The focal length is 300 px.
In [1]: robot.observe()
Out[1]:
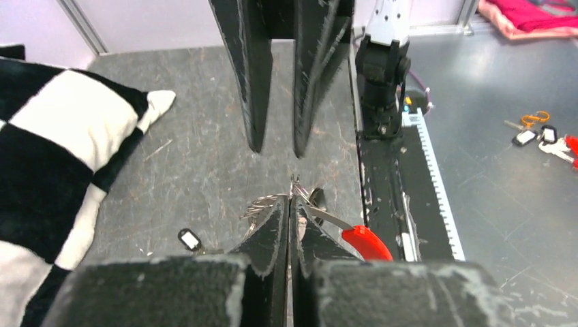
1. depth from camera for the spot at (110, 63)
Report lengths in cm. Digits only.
81.1
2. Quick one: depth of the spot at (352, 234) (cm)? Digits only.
16.4
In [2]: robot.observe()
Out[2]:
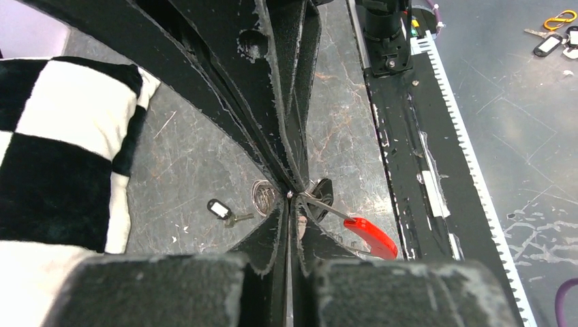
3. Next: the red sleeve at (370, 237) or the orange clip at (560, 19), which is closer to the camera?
red sleeve
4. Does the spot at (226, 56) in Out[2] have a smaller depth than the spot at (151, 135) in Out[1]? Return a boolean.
True
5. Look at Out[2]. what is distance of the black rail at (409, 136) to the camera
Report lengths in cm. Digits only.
46.6
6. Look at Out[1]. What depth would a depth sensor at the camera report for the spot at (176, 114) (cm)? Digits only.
64.8
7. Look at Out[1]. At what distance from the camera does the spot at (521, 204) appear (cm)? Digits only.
44.1
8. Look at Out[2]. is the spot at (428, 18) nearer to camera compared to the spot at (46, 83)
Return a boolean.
False
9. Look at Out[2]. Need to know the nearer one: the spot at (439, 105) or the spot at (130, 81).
spot at (439, 105)
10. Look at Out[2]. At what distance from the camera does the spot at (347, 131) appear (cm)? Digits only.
49.1
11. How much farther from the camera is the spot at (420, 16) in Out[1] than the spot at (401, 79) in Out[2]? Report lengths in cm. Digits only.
25.1
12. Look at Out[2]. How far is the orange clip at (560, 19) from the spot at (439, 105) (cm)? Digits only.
25.4
